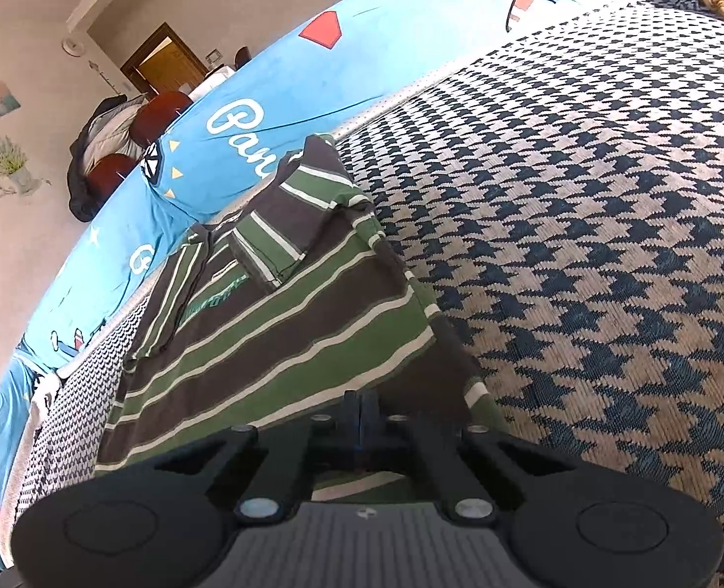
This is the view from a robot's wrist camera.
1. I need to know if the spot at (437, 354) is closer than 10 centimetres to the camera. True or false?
false
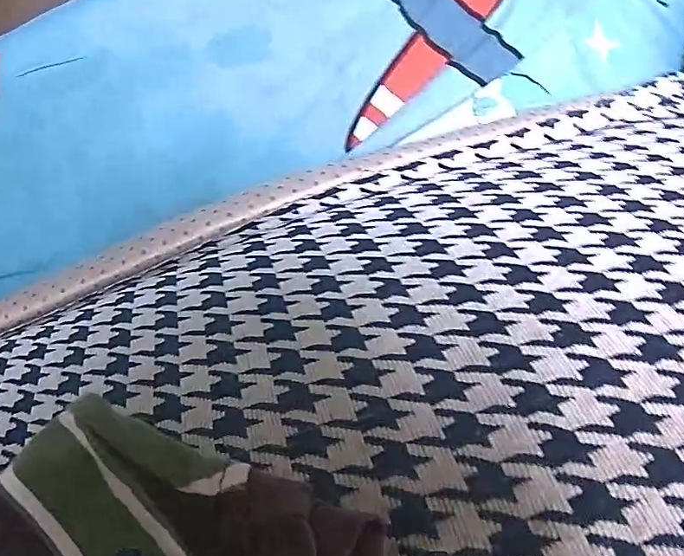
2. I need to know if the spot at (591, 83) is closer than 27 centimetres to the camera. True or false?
false
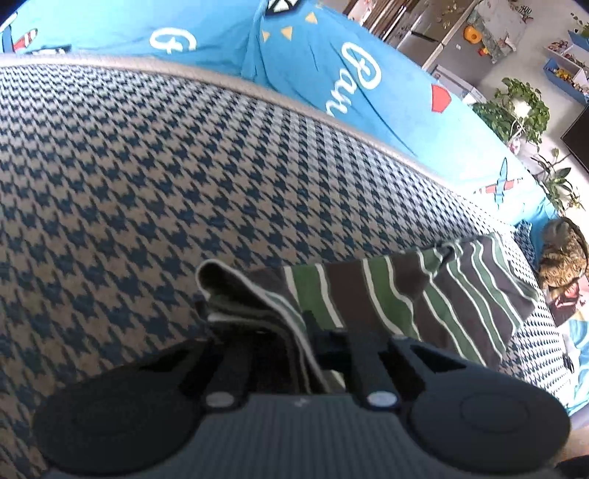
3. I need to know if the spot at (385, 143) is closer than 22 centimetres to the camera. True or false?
false
